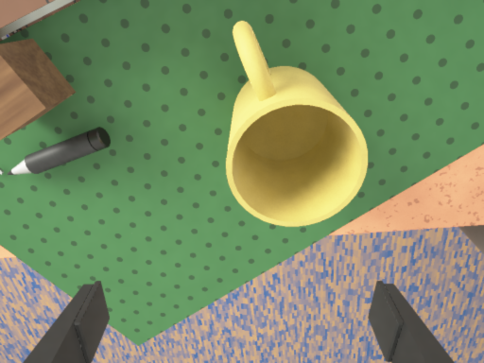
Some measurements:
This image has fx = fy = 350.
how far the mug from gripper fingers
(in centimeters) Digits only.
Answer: 16.4
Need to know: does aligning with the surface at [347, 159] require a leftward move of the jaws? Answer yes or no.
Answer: No
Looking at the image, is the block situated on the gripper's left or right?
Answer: left
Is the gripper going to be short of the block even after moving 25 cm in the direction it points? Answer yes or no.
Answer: No
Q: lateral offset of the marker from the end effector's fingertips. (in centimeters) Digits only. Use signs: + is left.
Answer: +12.8
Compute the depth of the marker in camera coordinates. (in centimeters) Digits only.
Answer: 25.4
